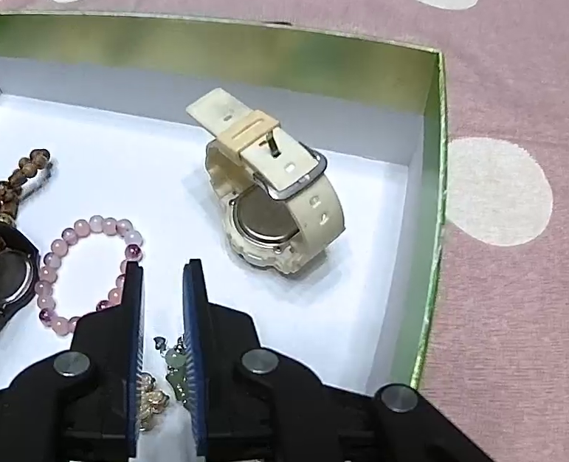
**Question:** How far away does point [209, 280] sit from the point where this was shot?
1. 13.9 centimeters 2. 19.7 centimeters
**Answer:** 2. 19.7 centimeters

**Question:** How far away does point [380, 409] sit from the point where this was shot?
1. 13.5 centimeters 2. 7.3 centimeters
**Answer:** 2. 7.3 centimeters

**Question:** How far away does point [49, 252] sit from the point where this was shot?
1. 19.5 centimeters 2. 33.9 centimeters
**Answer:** 1. 19.5 centimeters

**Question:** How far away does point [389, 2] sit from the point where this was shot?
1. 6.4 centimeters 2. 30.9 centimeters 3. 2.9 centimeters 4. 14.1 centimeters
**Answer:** 2. 30.9 centimeters

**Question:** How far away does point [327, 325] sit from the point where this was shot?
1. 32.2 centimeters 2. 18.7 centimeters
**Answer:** 2. 18.7 centimeters

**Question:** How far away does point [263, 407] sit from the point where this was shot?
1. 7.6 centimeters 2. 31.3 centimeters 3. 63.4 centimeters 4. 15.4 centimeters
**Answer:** 1. 7.6 centimeters

